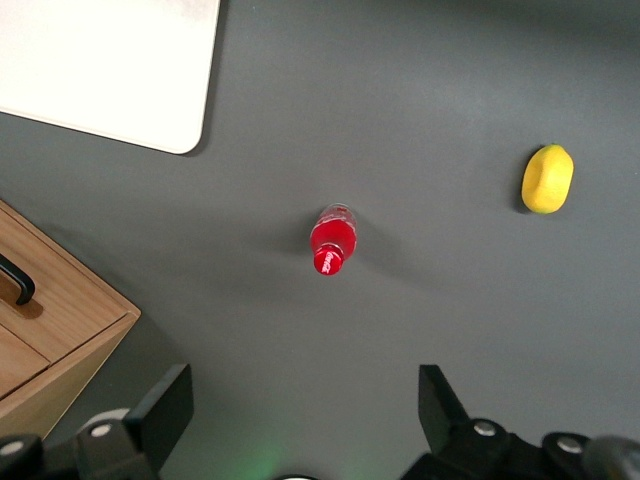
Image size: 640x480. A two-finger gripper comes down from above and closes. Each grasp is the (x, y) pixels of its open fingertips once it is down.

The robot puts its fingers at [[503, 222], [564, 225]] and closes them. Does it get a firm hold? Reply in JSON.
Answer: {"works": false, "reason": "misses"}

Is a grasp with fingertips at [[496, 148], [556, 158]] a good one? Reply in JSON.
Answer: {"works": false, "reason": "finger_hits_object"}

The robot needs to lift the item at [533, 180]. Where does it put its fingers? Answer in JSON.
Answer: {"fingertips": [[514, 174], [573, 184]]}

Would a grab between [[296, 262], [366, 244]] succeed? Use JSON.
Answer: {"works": true}

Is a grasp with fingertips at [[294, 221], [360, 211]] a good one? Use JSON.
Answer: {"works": false, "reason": "misses"}

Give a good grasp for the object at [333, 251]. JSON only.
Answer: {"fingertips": [[307, 241], [355, 252]]}

